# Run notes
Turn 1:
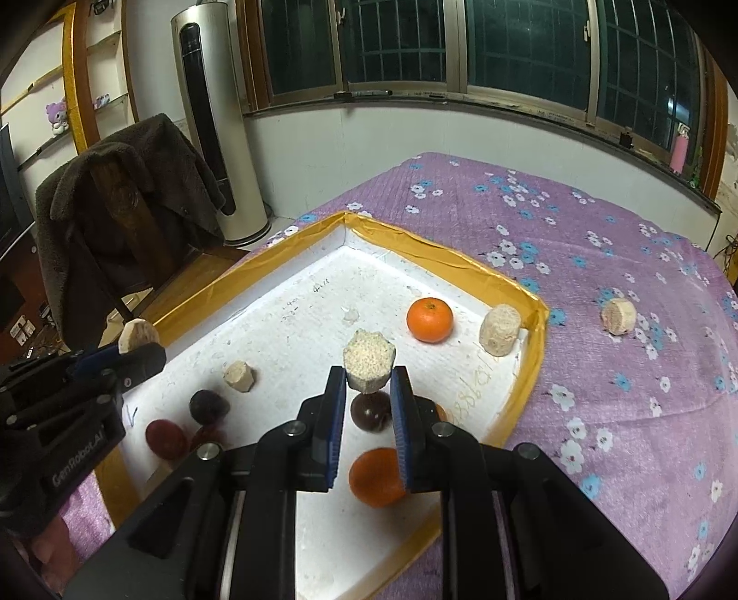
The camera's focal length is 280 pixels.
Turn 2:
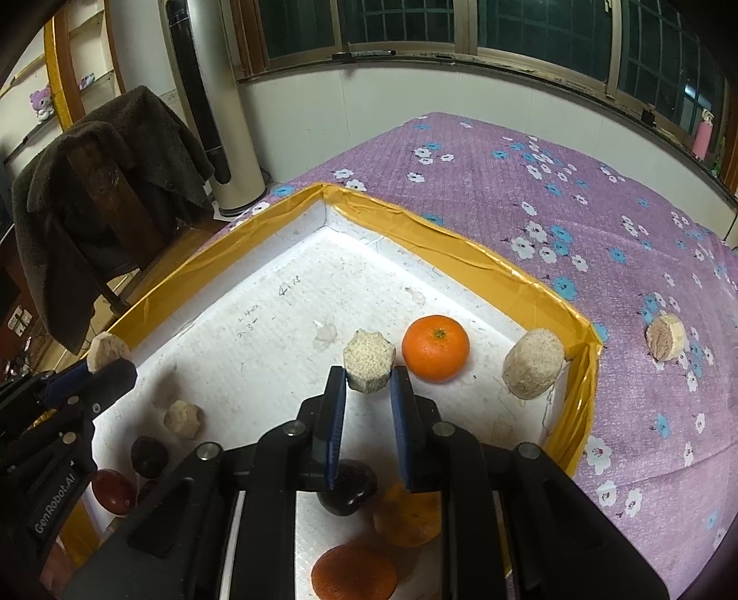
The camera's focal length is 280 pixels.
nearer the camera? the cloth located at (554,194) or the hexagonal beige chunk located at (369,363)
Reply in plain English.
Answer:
Should be the hexagonal beige chunk.
